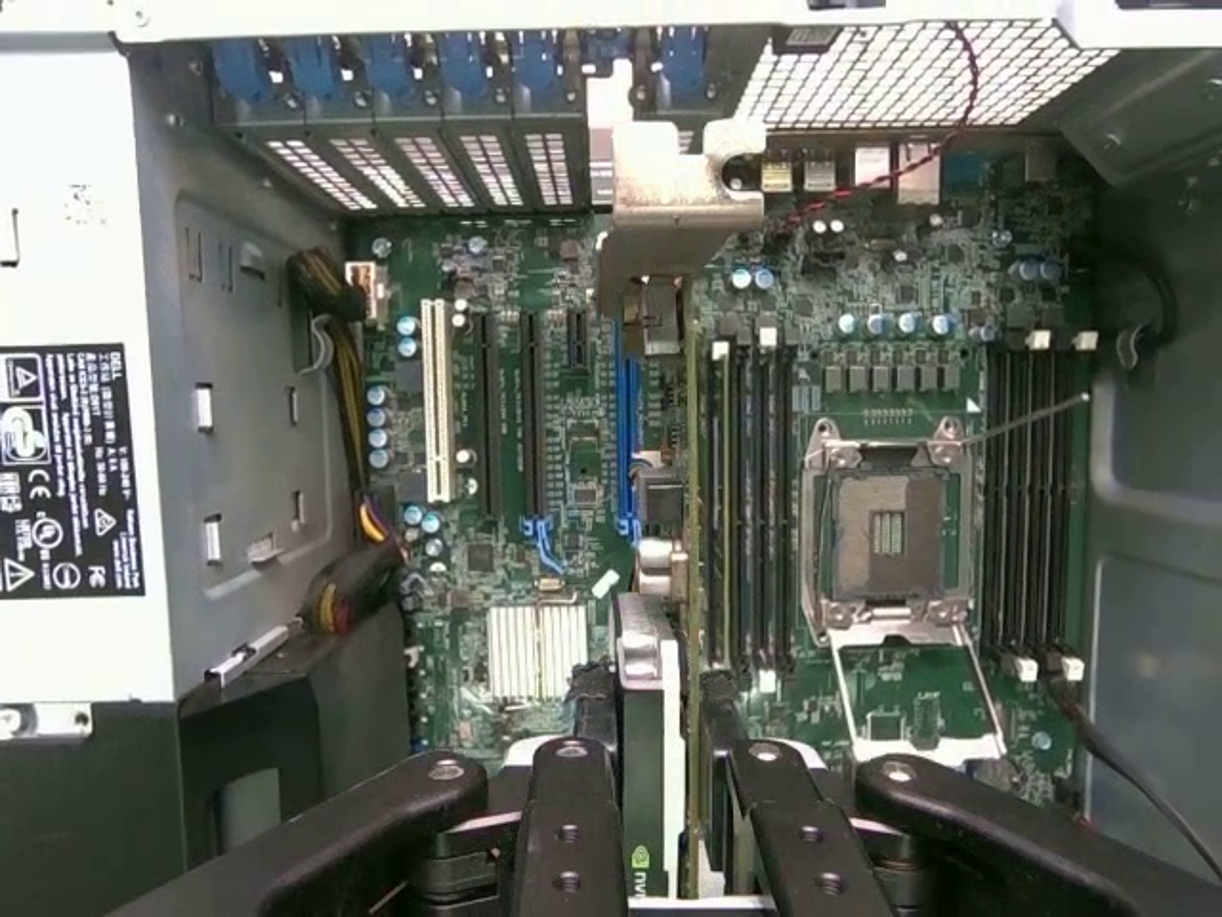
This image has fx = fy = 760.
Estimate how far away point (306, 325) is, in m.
0.285
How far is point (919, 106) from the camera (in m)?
0.266
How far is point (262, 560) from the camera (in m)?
0.247
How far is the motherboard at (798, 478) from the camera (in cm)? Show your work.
Actual size ≈ 31.7 cm
Opposite edges: (374, 484), (1084, 475)
Apparent size = √((1084 - 374)² + (484 - 475)²) = 710 px
Depth = focal length × actual size / apparent size = 760 × 31.7 / 710 = 33.9 cm
